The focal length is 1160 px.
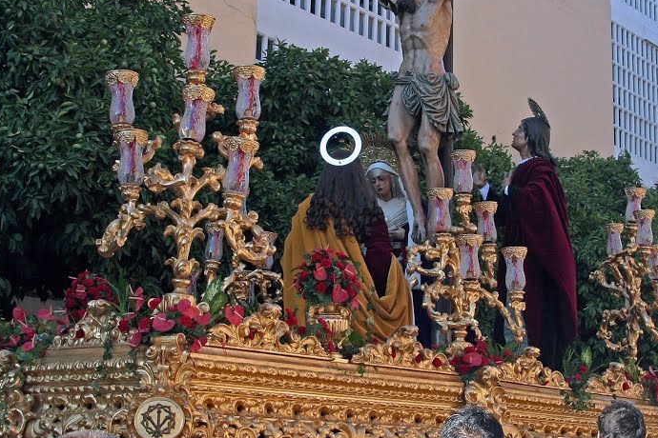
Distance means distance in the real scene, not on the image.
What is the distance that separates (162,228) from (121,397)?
414 centimetres

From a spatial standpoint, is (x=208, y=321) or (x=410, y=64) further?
(x=410, y=64)

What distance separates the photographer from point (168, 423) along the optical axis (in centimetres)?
482

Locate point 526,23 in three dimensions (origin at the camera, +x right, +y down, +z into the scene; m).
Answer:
(3.13, -3.10, 18.36)

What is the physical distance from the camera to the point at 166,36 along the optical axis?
406 inches

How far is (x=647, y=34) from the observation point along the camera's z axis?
20.6m

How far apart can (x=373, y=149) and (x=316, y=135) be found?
10.0 ft

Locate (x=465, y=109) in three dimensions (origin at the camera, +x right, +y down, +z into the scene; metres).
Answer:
(1.41, -1.14, 11.98)

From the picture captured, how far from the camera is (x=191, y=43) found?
575 cm

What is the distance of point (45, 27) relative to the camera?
895 cm

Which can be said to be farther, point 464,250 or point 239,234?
point 464,250

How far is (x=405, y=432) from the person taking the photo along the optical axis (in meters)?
5.95

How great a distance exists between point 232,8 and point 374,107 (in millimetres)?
2594

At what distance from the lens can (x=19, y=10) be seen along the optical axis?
8.90m

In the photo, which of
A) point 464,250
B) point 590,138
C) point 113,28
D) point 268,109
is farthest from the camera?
point 590,138

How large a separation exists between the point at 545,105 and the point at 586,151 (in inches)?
104

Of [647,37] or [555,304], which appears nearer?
[555,304]

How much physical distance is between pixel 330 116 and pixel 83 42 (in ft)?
9.58

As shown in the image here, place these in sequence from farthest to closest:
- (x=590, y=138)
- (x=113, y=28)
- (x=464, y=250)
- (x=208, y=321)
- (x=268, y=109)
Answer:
1. (x=590, y=138)
2. (x=268, y=109)
3. (x=113, y=28)
4. (x=464, y=250)
5. (x=208, y=321)

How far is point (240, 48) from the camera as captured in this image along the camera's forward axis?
1326cm

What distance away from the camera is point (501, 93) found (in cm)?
1739

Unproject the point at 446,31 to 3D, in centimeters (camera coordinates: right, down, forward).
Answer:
(79, -126, 783)

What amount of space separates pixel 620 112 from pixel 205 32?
48.9 feet
